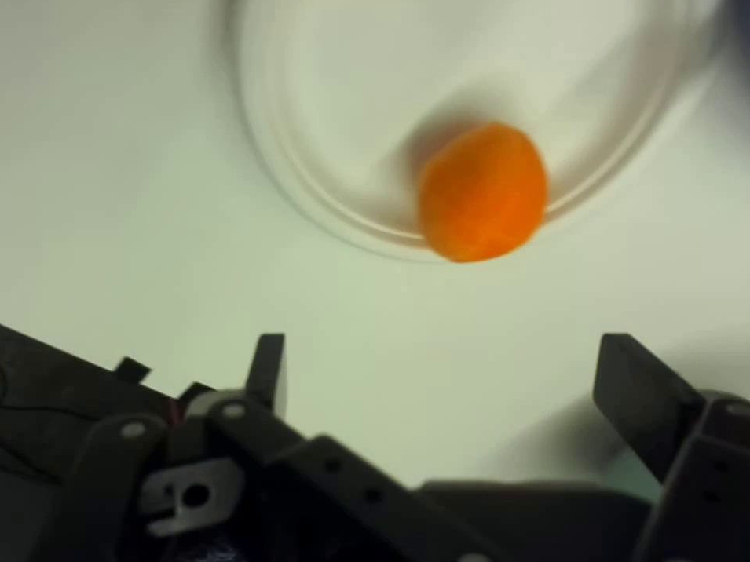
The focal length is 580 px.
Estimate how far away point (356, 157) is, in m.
0.249
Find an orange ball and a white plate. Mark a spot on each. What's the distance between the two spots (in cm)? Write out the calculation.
Orange ball: at (482, 194), depth ≈ 22.1 cm
White plate: at (356, 91), depth ≈ 23.0 cm
Gap across the image ≈ 6.4 cm
Depth gap = 23.0 - 22.1 = 0.9 cm
Distance = √(gap across the image² + depth gap²) = √(6.4² + 0.9²) = 6.5 cm
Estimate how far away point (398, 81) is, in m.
0.228
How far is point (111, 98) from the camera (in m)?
0.229
